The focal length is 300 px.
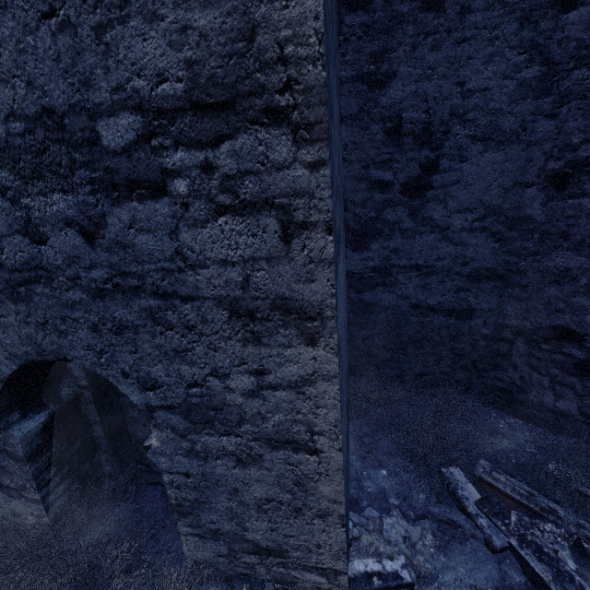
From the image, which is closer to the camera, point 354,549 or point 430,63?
point 354,549

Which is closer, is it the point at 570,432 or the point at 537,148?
the point at 537,148

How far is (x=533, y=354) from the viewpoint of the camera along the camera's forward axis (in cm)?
346

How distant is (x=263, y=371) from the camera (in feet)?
5.12

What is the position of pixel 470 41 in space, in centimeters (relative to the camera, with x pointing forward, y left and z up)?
(285, -170, 245)

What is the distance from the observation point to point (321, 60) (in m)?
1.09

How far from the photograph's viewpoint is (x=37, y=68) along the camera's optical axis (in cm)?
127

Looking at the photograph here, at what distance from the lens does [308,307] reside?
140 cm

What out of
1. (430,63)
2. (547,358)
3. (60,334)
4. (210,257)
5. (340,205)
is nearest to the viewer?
(210,257)

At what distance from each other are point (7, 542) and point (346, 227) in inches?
170

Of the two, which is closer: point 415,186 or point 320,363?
point 320,363

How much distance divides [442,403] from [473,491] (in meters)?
1.04

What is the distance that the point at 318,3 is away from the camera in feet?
3.40

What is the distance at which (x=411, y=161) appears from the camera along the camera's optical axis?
3264 millimetres

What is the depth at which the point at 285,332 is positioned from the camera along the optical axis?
1465 millimetres

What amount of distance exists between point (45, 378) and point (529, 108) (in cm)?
503

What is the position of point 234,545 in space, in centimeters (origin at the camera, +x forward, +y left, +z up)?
(205, 42, -174)

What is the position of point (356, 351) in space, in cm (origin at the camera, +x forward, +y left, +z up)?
(411, -85, -79)

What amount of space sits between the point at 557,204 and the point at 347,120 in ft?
7.62

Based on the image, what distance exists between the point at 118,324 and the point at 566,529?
363cm

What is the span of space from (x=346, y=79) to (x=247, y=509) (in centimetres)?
397

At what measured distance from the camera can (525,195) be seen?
3.15m

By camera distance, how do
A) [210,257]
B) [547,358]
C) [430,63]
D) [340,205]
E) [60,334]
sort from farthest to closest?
[547,358]
[430,63]
[340,205]
[60,334]
[210,257]
